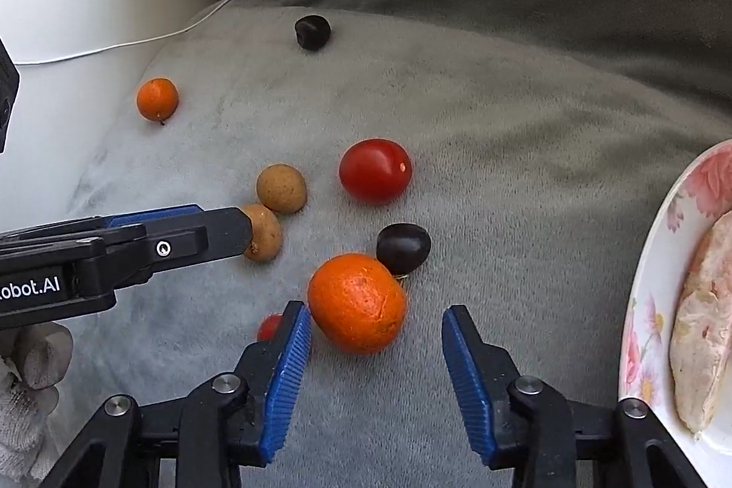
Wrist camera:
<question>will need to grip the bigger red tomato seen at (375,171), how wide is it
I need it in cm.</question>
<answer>Approx. 3.3 centimetres.</answer>
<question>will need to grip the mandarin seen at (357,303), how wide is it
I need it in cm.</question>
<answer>Approx. 3.5 centimetres.</answer>
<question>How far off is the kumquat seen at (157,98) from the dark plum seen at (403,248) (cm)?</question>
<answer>Approx. 23.9 centimetres.</answer>
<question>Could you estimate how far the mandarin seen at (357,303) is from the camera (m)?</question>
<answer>Approx. 0.133 metres.</answer>
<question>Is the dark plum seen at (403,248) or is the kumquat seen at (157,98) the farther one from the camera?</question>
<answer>The kumquat.</answer>
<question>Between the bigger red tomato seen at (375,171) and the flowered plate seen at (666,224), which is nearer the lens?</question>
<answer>The flowered plate.</answer>
